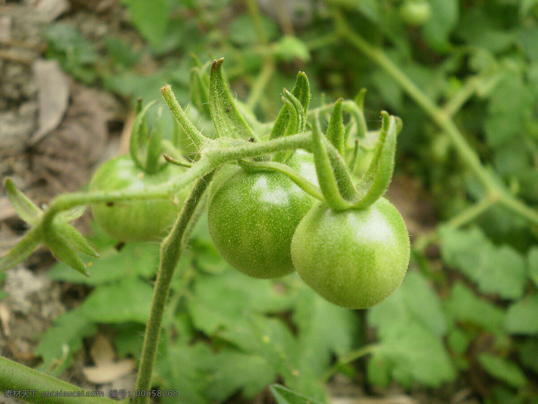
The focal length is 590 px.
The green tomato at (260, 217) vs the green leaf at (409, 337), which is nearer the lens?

the green tomato

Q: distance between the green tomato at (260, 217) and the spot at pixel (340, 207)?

19 mm

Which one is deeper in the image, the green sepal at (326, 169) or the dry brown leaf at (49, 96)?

the dry brown leaf

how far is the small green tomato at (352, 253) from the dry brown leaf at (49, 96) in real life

189 mm

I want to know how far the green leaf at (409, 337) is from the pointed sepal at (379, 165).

144 mm

